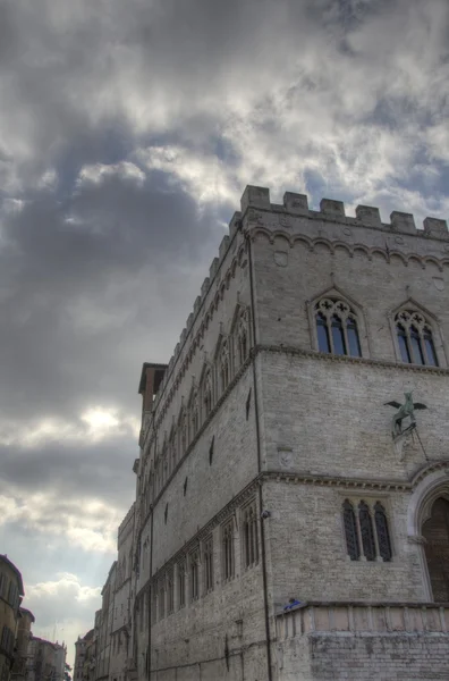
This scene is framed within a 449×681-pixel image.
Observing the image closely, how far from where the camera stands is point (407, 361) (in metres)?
20.6

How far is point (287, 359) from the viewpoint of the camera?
19.1 metres

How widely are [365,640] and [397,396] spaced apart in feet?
27.1

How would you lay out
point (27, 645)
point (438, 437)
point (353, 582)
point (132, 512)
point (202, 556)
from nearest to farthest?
point (353, 582) → point (438, 437) → point (202, 556) → point (132, 512) → point (27, 645)

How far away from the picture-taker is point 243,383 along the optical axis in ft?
65.9

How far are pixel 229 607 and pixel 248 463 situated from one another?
4.42 m

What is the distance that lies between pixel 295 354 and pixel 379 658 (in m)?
8.92

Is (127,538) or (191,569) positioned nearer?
(191,569)

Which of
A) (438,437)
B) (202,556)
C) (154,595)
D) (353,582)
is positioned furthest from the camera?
(154,595)

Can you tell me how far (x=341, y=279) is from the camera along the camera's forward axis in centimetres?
2166

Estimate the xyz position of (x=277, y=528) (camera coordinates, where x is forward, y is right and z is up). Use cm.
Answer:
(1616, 138, -491)

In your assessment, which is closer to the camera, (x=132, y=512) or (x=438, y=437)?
(x=438, y=437)

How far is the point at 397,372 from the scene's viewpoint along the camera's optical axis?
19.9 m

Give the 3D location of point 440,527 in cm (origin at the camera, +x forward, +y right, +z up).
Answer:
(1814, 634, -548)

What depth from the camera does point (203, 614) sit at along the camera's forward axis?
70.4 feet

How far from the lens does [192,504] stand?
25031 millimetres

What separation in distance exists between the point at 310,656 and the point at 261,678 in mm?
3518

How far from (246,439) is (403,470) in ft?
15.4

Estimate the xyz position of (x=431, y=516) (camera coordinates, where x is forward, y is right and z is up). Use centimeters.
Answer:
(1817, 609, -519)

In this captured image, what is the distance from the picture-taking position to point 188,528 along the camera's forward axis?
25.0 metres

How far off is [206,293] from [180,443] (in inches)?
294

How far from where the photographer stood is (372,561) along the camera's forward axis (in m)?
16.5
